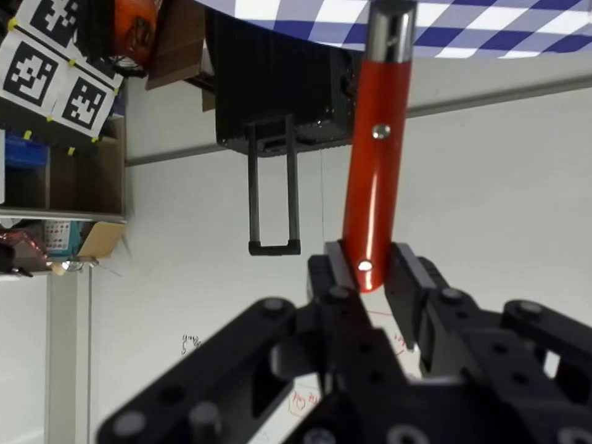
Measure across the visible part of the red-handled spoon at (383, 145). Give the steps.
Actual size: about 1.6 cm
Edge pixels: (353, 142), (402, 148)
Size in the image = sqrt((402 - 353)^2 + (148 - 142)^2) = 49 px
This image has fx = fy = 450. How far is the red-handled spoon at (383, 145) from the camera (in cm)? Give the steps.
Depth = focal length * actual size / size in the image = 450 * 1.6 / 49 = 14.7 cm
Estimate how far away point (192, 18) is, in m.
1.34
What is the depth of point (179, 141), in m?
1.84
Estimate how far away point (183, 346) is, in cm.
180.2
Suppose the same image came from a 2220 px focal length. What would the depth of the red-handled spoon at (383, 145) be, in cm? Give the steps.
Depth = focal length * actual size / size in the image = 2220 * 1.6 / 49 = 72.5 cm
